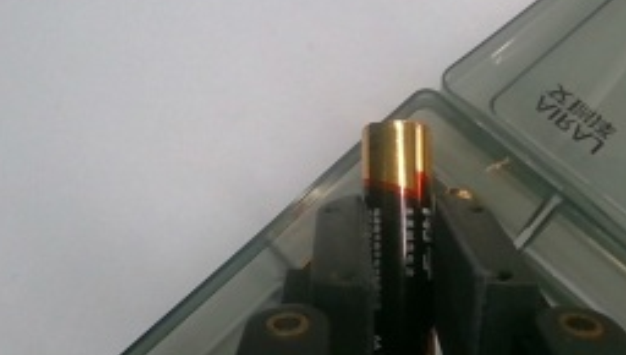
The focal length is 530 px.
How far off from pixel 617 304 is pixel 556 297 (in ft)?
0.063

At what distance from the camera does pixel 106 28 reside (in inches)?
9.15

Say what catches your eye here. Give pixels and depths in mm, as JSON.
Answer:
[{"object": "storage box", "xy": [617, 157], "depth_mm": 173}]

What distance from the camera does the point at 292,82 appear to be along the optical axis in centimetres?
21.1

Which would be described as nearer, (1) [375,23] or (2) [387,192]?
(2) [387,192]

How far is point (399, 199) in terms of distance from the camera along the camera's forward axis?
0.103 meters

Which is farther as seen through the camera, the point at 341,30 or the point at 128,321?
the point at 341,30

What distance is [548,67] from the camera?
18.5cm

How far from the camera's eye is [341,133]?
0.200 m

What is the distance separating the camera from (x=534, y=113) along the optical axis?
0.578ft

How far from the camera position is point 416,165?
10.7 cm

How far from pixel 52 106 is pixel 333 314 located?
0.601 feet

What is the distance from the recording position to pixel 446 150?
0.594 feet

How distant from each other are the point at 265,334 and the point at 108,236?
0.139m

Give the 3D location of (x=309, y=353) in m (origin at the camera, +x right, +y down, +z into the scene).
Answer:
(0.000, 0.022, 0.065)

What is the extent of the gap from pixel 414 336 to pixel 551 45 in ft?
0.453

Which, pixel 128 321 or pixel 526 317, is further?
pixel 128 321

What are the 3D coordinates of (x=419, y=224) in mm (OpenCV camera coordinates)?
(21, 9, 103)
